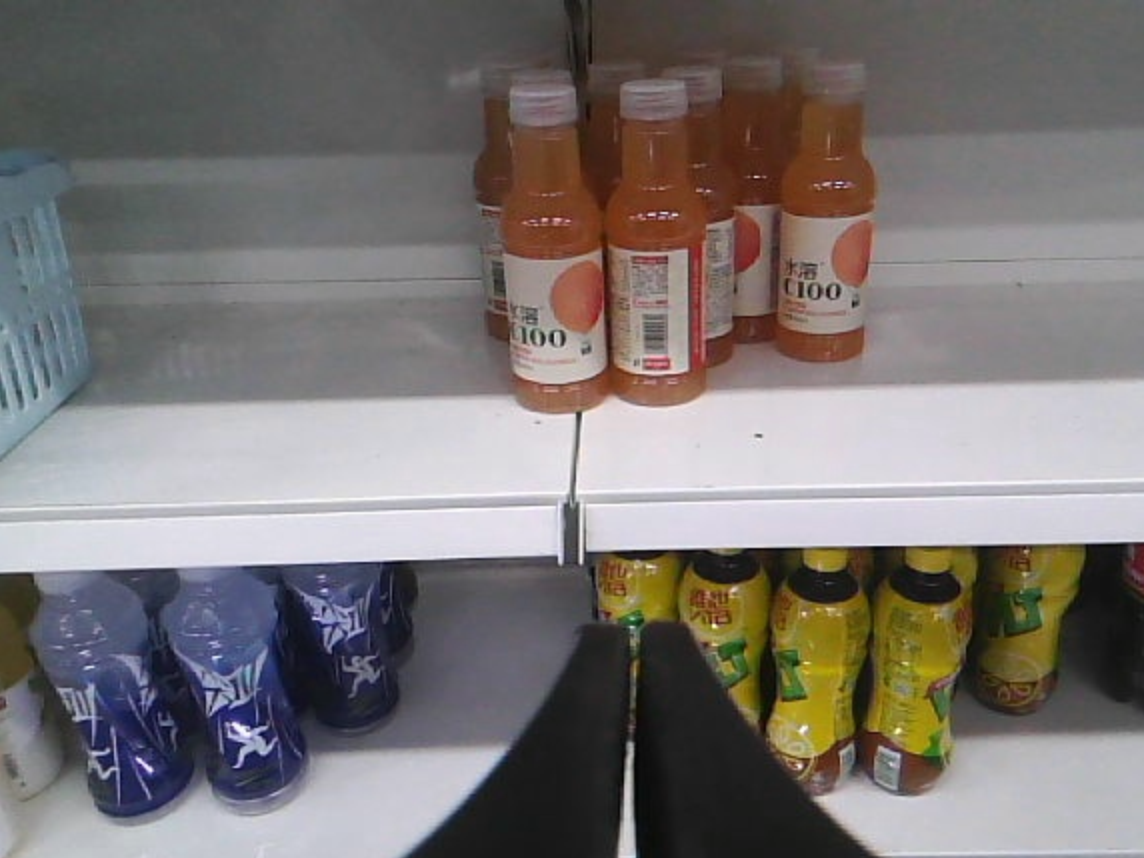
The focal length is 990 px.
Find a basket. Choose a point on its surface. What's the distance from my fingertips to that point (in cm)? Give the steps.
Where the fingertips would meet: at (631, 693), depth ≈ 12.0 cm
Basket: at (43, 351), depth ≈ 63.7 cm
Forward = object depth - fingertip depth = 63.7 - 12.0 = 51.7 cm
Right of the fingertips ≈ -37.5 cm
Down from the fingertips ≈ -9.1 cm
Distance = sqrt(forward^2 + right^2 + down^2) = sqrt(51.7^2 + (-37.5)^2 + (-9.1)^2) = 64.5 cm
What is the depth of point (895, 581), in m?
0.672
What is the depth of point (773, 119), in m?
0.681
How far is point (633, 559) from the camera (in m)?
0.711
